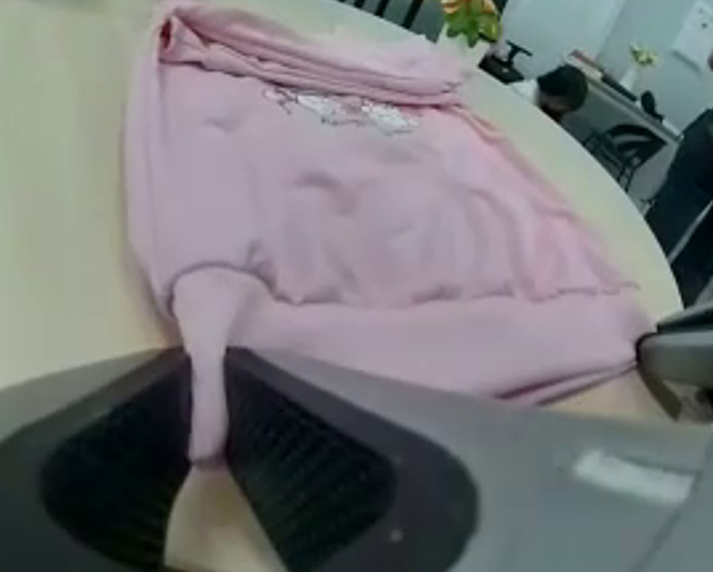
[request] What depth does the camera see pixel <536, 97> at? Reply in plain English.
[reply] The camera is 190.4 cm from pixel <536, 97>.
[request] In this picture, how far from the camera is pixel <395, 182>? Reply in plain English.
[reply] Roughly 25.0 cm.
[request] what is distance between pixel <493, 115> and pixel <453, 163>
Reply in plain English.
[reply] Straight line: 27.1 cm.
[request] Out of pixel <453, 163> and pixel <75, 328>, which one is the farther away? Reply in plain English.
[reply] Pixel <453, 163> is further away.
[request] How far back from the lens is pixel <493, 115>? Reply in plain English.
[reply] About 55.2 cm.
